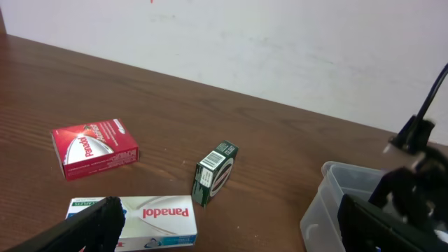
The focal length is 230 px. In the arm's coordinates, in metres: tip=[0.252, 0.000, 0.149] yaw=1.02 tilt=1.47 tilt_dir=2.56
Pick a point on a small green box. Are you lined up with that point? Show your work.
Small green box: pixel (213, 168)
Spot straight below the gripper: below the picture
Gap right in the picture ≈ 0.013 m
Gap up in the picture ≈ 0.131 m
Picture right, in the arm's axes = (cos(yaw), sin(yaw)) = (cos(1.02), sin(1.02)) = (0.523, 0.852)
Picture up, in the arm's axes = (-sin(yaw), cos(yaw)) = (-0.852, 0.523)
Move = gap right × picture right + gap up × picture up = 0.013 × (0.523, 0.852) + 0.131 × (-0.852, 0.523) = (-0.105, 0.080) m
Target = tip + move = (0.252, 0.000) + (-0.105, 0.080) = (0.147, 0.080) m
Length of the move = √((-0.105)² + 0.080²) = 0.132 m
Lined up (within 0.02 m)? 0.132 ≥ 0.02, so no
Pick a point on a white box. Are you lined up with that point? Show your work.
White box: pixel (161, 222)
Spot straight below the gripper: below the picture
Gap right in the picture ≈ -0.029 m
Gap up in the picture ≈ 0.078 m
Picture right, in the arm's axes = (cos(yaw), sin(yaw)) = (cos(1.02), sin(1.02)) = (0.523, 0.852)
Picture up, in the arm's axes = (-sin(yaw), cos(yaw)) = (-0.852, 0.523)
Move = gap right × picture right + gap up × picture up = -0.029 × (0.523, 0.852) + 0.078 × (-0.852, 0.523) = (-0.082, 0.016) m
Target = tip + move = (0.252, 0.000) + (-0.082, 0.016) = (0.170, 0.016) m
Length of the move = √((-0.082)² + 0.016²) = 0.084 m
Lined up (within 0.02 m)? 0.084 ≥ 0.02, so no
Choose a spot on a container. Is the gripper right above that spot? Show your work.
Container: pixel (348, 178)
Spot straight below the gripper: below the picture
Gap right in the picture ≈ 0.171 m
Gap up in the picture ≈ 0.131 m
Picture right, in the arm's axes = (cos(yaw), sin(yaw)) = (cos(1.02), sin(1.02)) = (0.523, 0.852)
Picture up, in the arm's axes = (-sin(yaw), cos(yaw)) = (-0.852, 0.523)
Move = gap right × picture right + gap up × picture up = 0.171 × (0.523, 0.852) + 0.131 × (-0.852, 0.523) = (-0.022, 0.214) m
Target = tip + move = (0.252, 0.000) + (-0.022, 0.214) = (0.230, 0.214) m
Length of the move = √((-0.022)² + 0.214²) = 0.215 m
Lined up (within 0.02 m)? 0.215 ≥ 0.02, so no
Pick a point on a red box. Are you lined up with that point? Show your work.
Red box: pixel (95, 146)
Spot straight below the gripper: below the picture
Gap right in the picture ≈ -0.135 m
Gap up in the picture ≈ 0.167 m
Picture right, in the arm's axes = (cos(yaw), sin(yaw)) = (cos(1.02), sin(1.02)) = (0.523, 0.852)
Picture up, in the arm's axes = (-sin(yaw), cos(yaw)) = (-0.852, 0.523)
Move = gap right × picture right + gap up × picture up = -0.135 × (0.523, 0.852) + 0.167 × (-0.852, 0.523) = (-0.213, -0.028) m
Target = tip + move = (0.252, 0.000) + (-0.213, -0.028) = (0.039, -0.028) m
Length of the move = √((-0.213)² + (-0.028)²) = 0.215 m
Lined up (within 0.02 m)? 0.215 ≥ 0.02, so no
